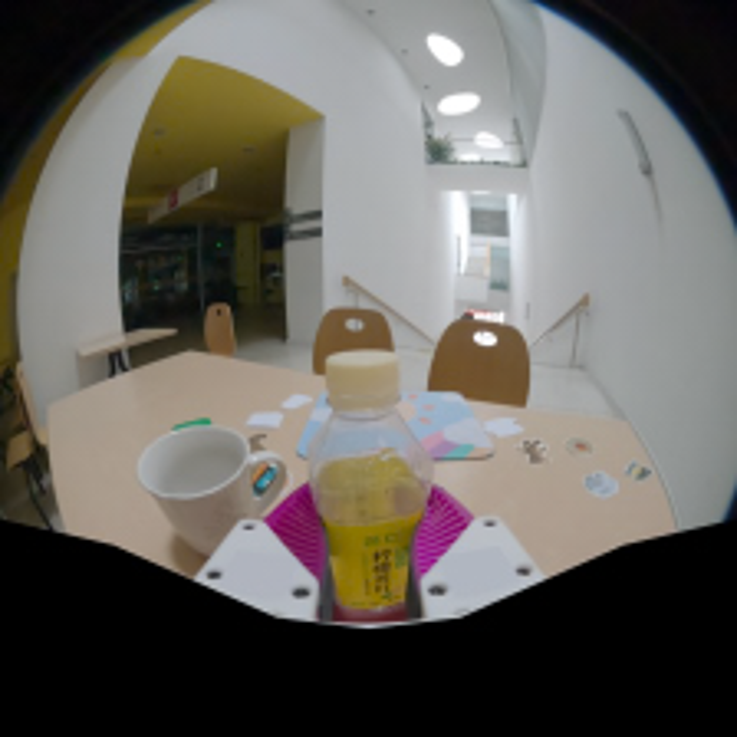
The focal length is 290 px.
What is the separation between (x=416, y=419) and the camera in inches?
17.85

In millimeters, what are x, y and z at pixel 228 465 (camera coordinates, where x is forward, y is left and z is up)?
(223, 124, -87)

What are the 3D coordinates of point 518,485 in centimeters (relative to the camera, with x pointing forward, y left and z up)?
(28.6, -17.5, -13.8)

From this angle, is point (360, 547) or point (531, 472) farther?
point (531, 472)

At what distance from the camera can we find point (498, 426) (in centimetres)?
42.2

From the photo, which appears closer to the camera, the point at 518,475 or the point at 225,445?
the point at 225,445

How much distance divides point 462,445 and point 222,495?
31.5cm

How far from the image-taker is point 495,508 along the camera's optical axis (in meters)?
0.255

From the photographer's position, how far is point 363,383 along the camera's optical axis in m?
0.099

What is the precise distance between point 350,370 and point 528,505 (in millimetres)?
277

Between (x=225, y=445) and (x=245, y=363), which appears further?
(x=245, y=363)

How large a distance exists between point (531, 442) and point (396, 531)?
358mm

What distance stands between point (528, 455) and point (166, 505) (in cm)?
41.0

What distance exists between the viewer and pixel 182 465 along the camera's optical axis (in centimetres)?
21.4

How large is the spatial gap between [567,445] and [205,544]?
0.462m

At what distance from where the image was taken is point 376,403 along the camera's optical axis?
0.101 m

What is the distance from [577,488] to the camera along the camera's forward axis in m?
0.255

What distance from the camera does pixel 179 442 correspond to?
8.42 inches

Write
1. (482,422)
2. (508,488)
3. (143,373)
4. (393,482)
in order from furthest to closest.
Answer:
(143,373), (482,422), (508,488), (393,482)

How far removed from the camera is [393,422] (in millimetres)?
107

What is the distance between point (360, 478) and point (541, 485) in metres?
0.293

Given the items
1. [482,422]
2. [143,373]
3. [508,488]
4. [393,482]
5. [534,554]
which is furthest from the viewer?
[143,373]

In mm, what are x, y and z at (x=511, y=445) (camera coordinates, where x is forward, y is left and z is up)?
(367, -205, -112)
